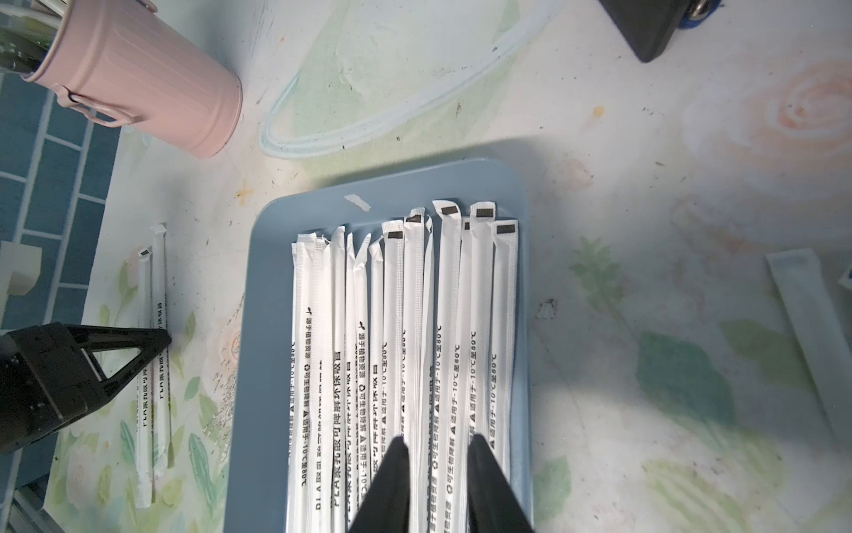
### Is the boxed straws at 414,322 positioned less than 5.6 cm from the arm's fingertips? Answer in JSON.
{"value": false}

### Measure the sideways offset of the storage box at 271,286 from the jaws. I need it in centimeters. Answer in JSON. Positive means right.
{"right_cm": -11.5}

